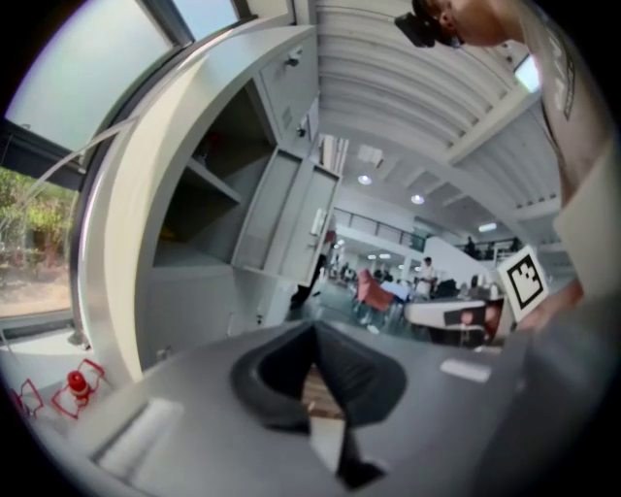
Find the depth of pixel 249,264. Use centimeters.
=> Approx. 42.4cm
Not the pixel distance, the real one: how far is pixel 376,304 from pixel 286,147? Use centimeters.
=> Approx. 267.3cm
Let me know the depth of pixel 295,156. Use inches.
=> Approx. 17.8in
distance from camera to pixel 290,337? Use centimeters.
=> Approx. 8.4cm
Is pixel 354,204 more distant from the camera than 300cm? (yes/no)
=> Yes
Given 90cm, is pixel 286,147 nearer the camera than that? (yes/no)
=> Yes
